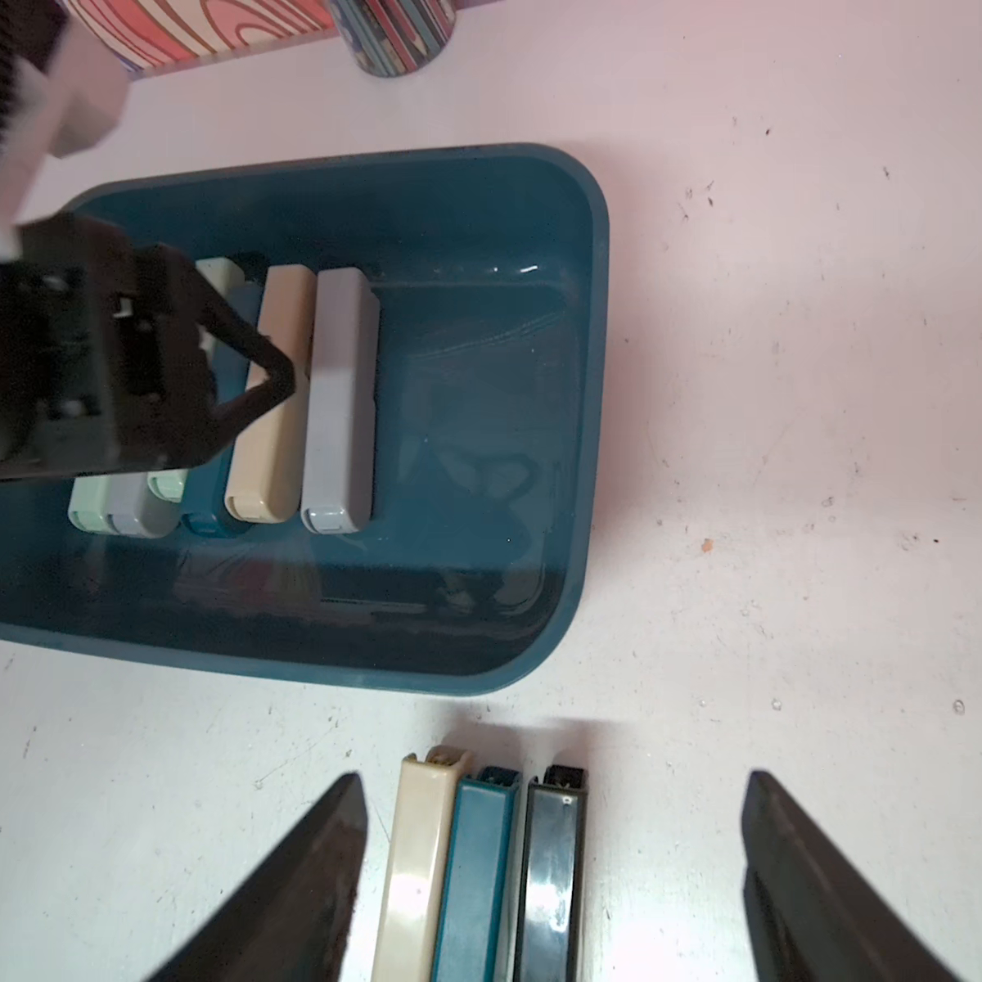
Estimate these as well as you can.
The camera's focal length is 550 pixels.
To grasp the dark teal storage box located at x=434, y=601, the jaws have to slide left.
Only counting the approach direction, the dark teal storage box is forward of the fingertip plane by 18.3 centimeters.
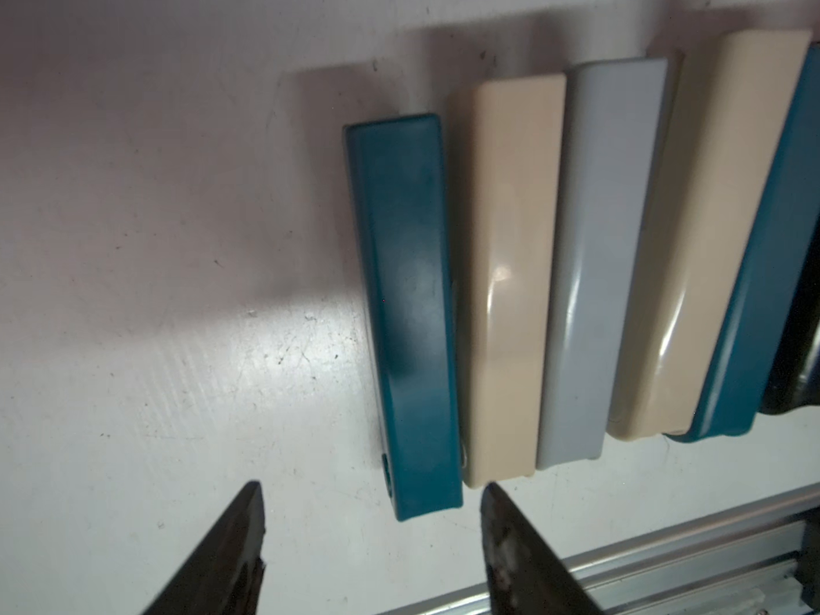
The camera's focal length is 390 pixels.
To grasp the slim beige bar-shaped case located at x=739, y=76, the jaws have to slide right.
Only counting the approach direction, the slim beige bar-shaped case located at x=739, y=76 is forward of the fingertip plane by 6.7 centimeters.
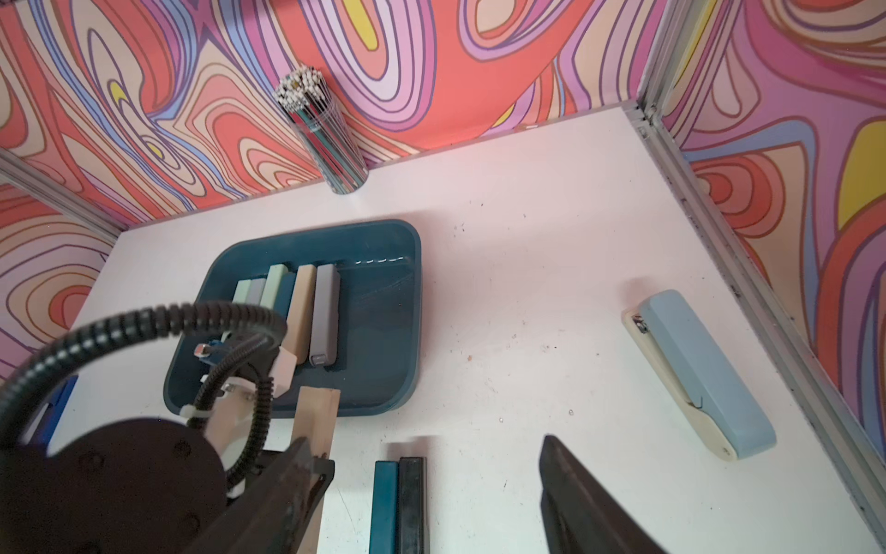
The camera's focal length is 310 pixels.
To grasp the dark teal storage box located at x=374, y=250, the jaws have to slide left.
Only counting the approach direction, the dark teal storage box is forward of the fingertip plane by 39.7 centimeters.
